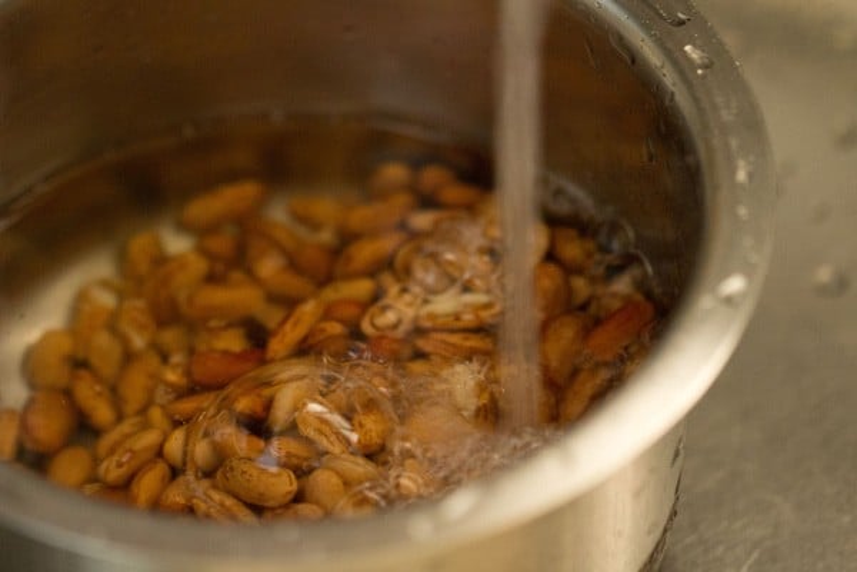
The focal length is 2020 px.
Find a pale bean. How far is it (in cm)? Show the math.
Pixel: (257, 482)
Edges: (217, 472), (296, 492)
Apparent span = √((296 − 217)² + (492 − 472)²) = 81 px
Actual span ≈ 1.2 cm
Distance from the camera = focal length × actual span / apparent span = 2020 × 1.2 / 81 = 29.9 cm
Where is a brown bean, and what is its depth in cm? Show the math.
Pixel: (223, 205)
Edges: (182, 220), (266, 189)
Apparent span = √((266 − 182)² + (220 − 189)²) = 90 px
Actual span ≈ 1.7 cm
Distance from the camera = focal length × actual span / apparent span = 2020 × 1.7 / 90 = 38.2 cm
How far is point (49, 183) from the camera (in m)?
0.37
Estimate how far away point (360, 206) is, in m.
0.38
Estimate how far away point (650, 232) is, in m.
0.34
